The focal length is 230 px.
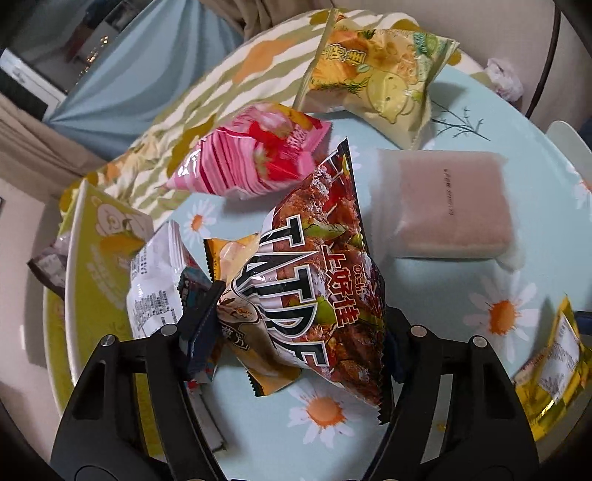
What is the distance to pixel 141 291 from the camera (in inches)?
4.06

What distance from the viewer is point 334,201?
0.09 metres

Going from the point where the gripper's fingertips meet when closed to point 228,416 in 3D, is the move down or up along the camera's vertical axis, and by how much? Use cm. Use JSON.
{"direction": "down", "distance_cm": 12.3}

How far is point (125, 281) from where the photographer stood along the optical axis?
16.6cm

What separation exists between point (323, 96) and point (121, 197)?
1.01 m

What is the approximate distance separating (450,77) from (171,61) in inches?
56.45

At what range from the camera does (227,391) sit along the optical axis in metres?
0.14

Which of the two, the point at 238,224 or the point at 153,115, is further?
the point at 153,115

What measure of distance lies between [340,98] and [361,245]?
13.7 centimetres

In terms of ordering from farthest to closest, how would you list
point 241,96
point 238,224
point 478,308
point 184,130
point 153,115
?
1. point 153,115
2. point 184,130
3. point 241,96
4. point 238,224
5. point 478,308

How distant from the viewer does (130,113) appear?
40.07 inches

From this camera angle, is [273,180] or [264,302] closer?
[264,302]

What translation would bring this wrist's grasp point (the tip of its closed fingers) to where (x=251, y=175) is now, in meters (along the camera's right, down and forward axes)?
(-0.026, -0.065, 0.003)

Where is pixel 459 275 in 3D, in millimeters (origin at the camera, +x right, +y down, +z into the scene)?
(99, 30, 109)

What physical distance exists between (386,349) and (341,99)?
175 millimetres

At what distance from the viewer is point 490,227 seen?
0.09 metres

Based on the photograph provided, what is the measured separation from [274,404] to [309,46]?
0.86 m

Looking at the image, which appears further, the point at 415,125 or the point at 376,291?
the point at 415,125

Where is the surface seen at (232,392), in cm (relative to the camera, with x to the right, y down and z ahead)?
(-5.0, 13.2, 14.2)

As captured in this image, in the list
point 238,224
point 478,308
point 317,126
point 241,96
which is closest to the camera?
point 478,308

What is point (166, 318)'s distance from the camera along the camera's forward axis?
0.300ft

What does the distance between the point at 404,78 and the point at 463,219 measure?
0.346 ft

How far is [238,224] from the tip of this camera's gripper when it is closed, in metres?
0.09

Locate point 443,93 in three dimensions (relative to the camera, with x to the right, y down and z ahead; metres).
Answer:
(0.135, -0.122, 0.149)

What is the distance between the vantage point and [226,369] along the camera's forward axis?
0.497 ft

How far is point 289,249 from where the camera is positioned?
0.253ft

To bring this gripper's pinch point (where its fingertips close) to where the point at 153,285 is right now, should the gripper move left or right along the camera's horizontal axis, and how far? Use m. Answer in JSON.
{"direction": "left", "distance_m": 0.077}
